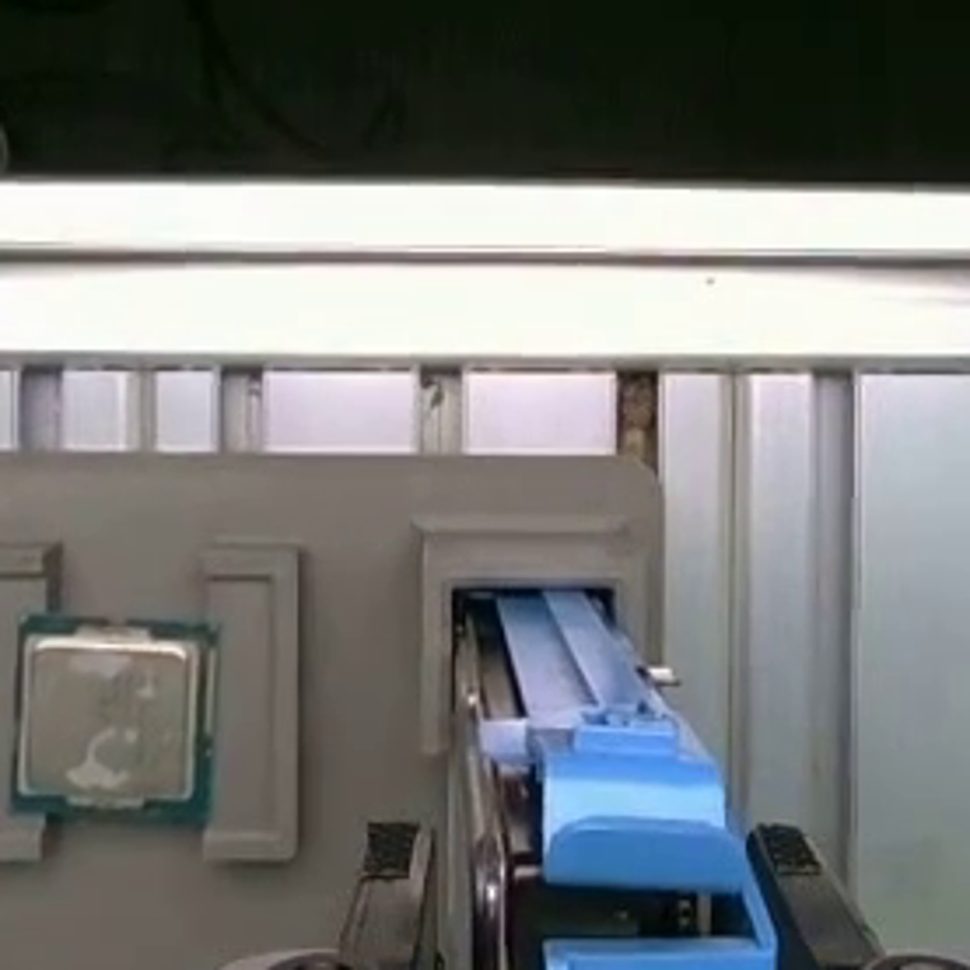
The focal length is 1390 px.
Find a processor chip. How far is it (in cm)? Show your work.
Pixel: (117, 719)
Edges: (18, 714), (207, 723)
Size in the image = √((207 − 18)² + (723 − 714)²) = 189 px
Actual size ≈ 3.5 cm
Depth = focal length × actual size ÷ size in the image = 1390 × 3.5 ÷ 189 = 25.7 cm
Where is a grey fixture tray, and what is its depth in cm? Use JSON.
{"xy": [103, 509], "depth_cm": 26.7}
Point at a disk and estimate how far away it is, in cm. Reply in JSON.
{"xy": [593, 726], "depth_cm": 15.3}
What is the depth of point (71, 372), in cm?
27.6
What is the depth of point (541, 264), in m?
0.28
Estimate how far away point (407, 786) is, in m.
0.27
